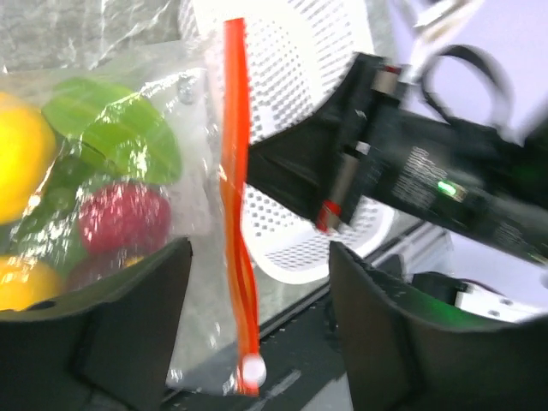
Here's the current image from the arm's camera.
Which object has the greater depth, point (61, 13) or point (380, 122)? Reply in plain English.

That's point (61, 13).

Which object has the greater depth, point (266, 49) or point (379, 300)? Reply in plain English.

That's point (266, 49).

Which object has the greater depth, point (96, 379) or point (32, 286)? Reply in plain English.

That's point (32, 286).

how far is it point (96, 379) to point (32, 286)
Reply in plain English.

About 166 mm, straight-line.

